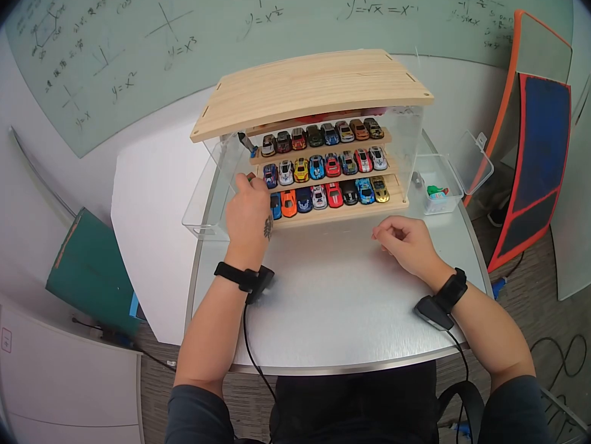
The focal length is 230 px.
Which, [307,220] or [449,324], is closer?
[449,324]

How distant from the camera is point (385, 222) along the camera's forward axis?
35.5 centimetres

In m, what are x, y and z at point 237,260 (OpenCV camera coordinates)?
(-0.086, 0.057, 0.337)

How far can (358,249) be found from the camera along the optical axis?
1.359ft

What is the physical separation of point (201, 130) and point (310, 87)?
157 mm

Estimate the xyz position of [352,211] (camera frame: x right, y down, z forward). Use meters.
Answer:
(0.109, -0.020, 0.440)

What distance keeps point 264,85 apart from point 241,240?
0.240m

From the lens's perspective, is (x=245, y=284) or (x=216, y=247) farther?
(x=216, y=247)

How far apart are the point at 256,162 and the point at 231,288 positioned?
0.260 m

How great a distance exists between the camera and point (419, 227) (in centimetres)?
32.3

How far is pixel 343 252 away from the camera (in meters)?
0.416

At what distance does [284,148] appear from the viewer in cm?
44.3

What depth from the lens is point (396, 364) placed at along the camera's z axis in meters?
0.299

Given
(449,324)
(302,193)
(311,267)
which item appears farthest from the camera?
(302,193)

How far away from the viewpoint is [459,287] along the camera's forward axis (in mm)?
273

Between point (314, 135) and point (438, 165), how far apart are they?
309 millimetres

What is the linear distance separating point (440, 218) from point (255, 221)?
0.362m

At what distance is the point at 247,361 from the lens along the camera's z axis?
0.348 m

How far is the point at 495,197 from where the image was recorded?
3.256 feet

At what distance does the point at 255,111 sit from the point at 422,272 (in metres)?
0.331

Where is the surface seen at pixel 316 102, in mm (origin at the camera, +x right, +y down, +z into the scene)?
(24, -142, 252)

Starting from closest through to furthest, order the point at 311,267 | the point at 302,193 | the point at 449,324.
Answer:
the point at 449,324 → the point at 311,267 → the point at 302,193
